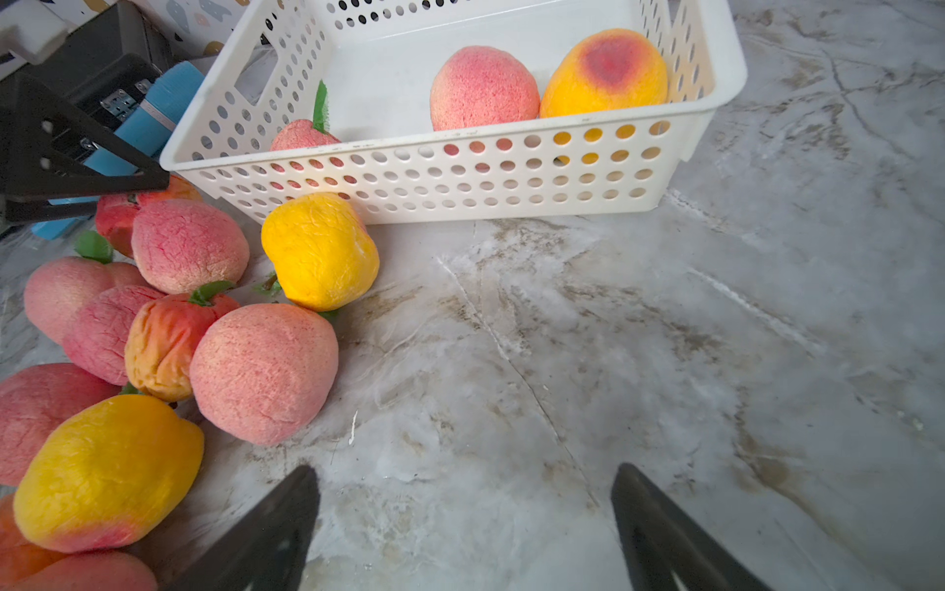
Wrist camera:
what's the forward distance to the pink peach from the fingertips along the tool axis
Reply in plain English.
Estimated 198 mm.

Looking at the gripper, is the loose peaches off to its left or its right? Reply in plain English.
I'd say left.

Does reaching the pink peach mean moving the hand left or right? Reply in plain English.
Left, judging by the image.

